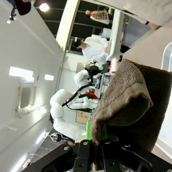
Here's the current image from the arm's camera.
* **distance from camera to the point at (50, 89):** 510.8 centimeters
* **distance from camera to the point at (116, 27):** 194.7 centimeters
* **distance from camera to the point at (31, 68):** 318.1 centimeters
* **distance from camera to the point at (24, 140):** 314.0 centimeters
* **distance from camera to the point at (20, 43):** 241.1 centimeters
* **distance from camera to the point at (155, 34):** 55.1 centimeters
